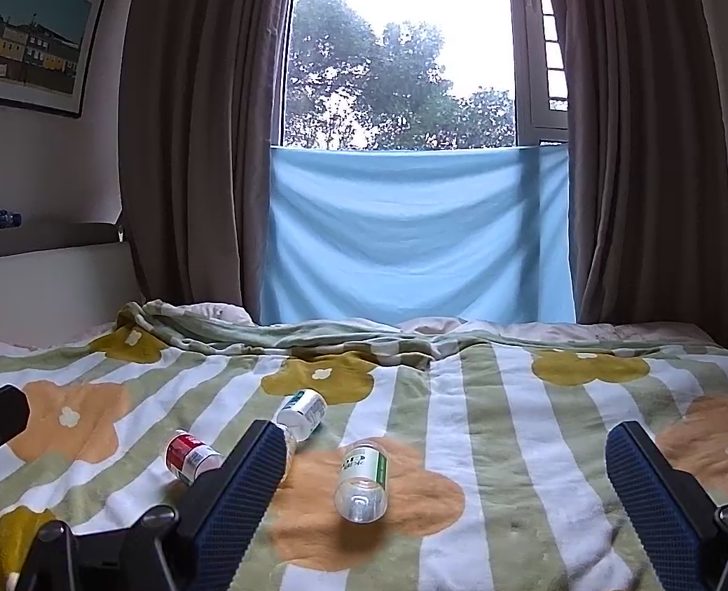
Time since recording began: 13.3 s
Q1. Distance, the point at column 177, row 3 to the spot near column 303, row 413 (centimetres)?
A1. Straight line: 144.3 centimeters.

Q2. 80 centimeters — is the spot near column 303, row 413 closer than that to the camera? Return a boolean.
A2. true

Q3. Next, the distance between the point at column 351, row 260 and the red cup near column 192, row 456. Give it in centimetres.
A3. That's roughly 98.3 centimeters.

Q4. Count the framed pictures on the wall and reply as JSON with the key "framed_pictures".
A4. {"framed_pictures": 1}

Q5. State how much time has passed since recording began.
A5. 13.3 seconds have passed since recording began.

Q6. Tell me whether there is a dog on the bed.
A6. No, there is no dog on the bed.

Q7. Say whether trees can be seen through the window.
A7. Yes, trees can be seen through the window.

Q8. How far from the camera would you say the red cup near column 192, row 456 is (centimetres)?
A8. 48.9 centimeters, roughly.

